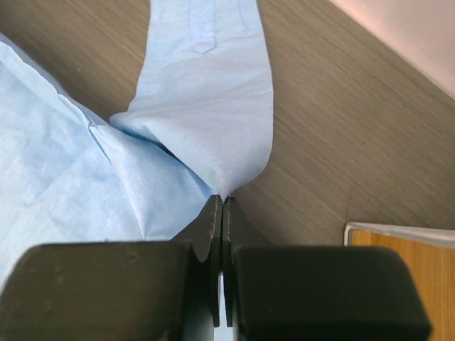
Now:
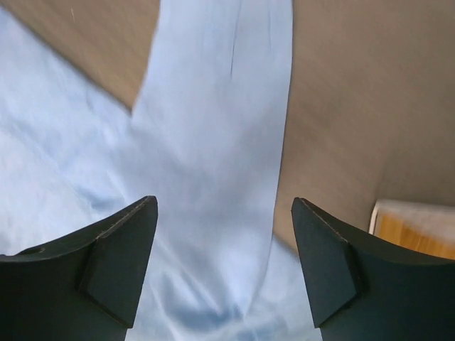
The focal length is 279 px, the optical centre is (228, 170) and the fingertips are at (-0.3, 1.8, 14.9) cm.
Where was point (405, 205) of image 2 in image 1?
[371, 225]
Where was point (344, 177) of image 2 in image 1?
[318, 201]
